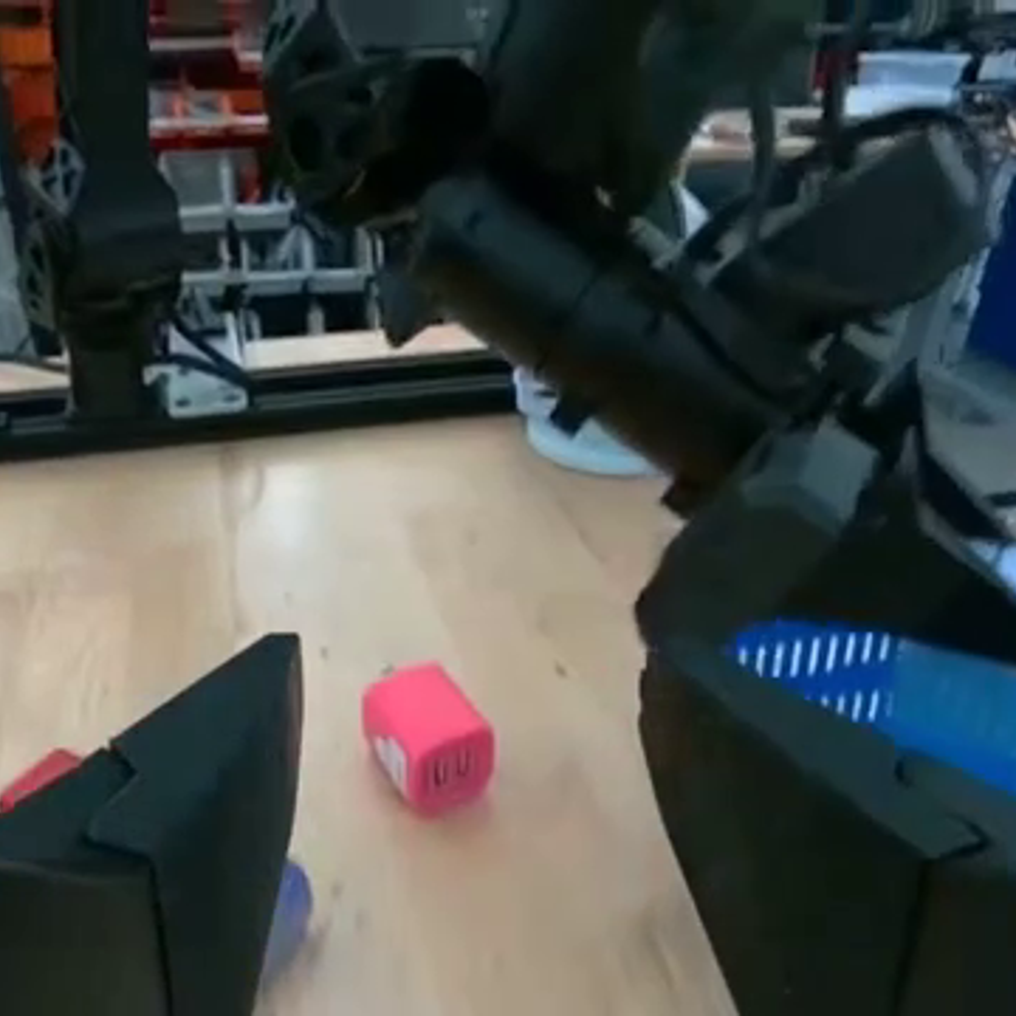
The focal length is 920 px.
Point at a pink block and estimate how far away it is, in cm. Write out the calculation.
Position in the image: (427, 735)
Edge pixels: (387, 678), (473, 798)
Apparent size = sqrt((473 - 387)^2 + (798 - 678)^2) = 148 px
Actual size: about 5.1 cm
Distance = focal length * actual size / apparent size = 920 * 5.1 / 148 = 31.7 cm
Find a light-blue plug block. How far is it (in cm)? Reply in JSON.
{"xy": [986, 704], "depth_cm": 31.9}
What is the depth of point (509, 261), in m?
0.249
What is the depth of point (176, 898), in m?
0.062
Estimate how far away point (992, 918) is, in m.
0.052
